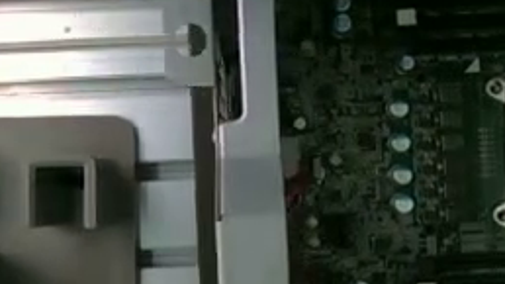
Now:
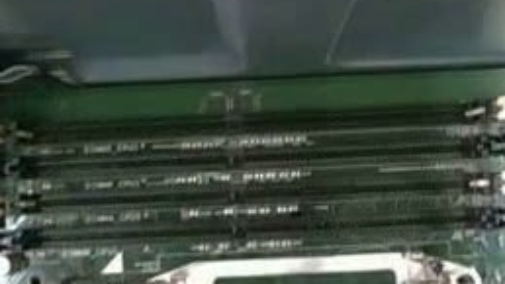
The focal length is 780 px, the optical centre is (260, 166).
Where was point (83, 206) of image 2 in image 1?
[453, 27]
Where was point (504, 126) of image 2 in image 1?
out of view
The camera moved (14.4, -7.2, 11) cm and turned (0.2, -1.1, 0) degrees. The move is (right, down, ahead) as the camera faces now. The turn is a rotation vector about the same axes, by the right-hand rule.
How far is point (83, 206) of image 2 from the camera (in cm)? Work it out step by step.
In image 1: (453, 27)
Lens distortion: small
Without the rotation = (453, 27) rotated by (-0.2, 1.1, 0) degrees = (469, 29)
Disparity in x = 469 - 83 = 386 px
Pixels from centre = 469 - 260 = 209 px
Depth = (focal length * move right - pixels from centre * move ahead) / disparity = (780 * 14.4 - 209 * 11) / 386 = (11232 - 2299) / 386 = 8933 / 386 = 23.1 cm
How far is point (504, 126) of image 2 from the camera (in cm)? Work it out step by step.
In image 1: out of view, so can't triangulate
Depth by eye ~ 21.7 cm
